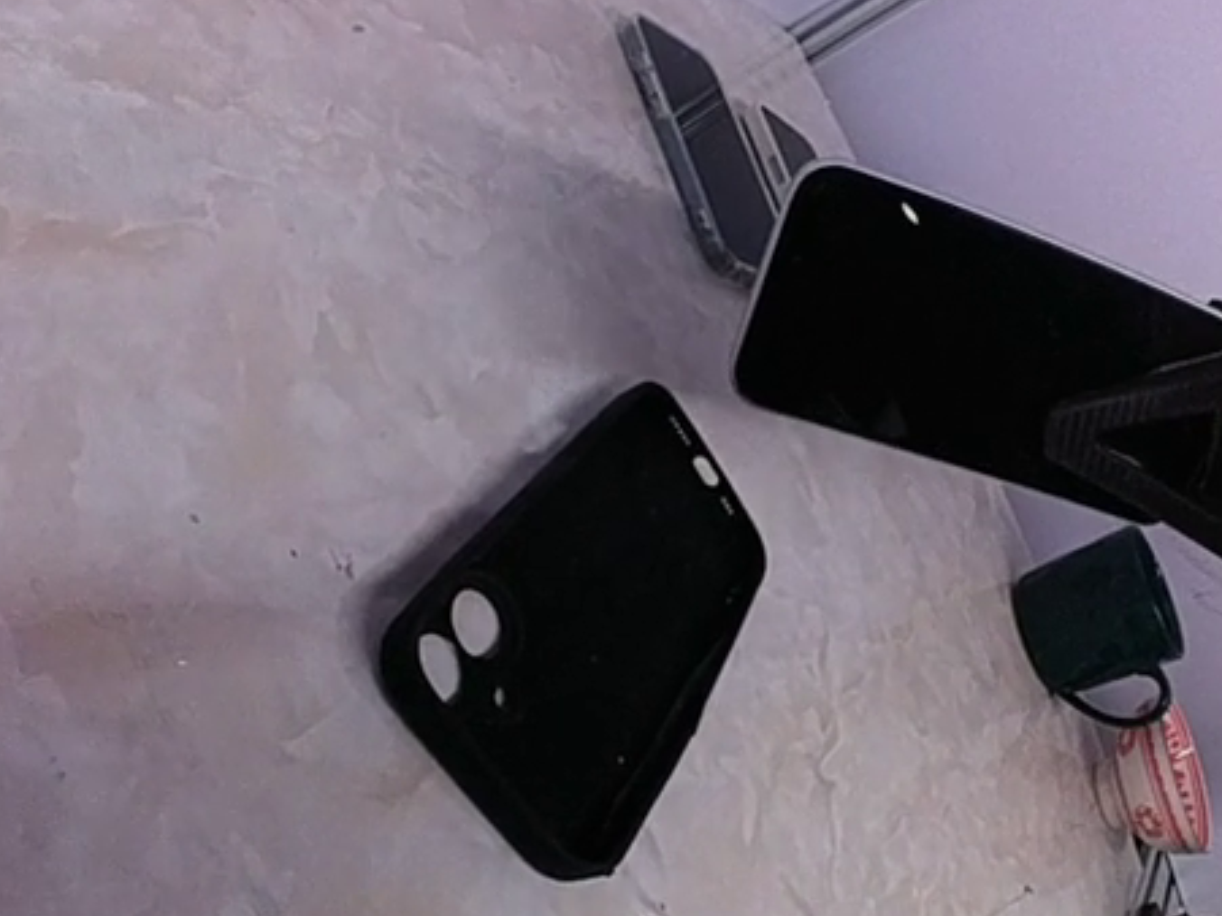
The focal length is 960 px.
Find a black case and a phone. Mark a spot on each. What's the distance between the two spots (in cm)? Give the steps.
Black case: pixel (619, 573), depth ≈ 26.4 cm
Phone: pixel (928, 329), depth ≈ 24.4 cm
Offset across the image ≈ 10.5 cm
Depth offset = 26.4 - 24.4 = 2.0 cm
Distance = sqrt(offset across the image^2 + depth offset^2) = sqrt(10.5^2 + 2.0^2) = 10.7 cm
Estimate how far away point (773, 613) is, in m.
0.332
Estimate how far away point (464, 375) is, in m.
0.247
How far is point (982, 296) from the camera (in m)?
0.240
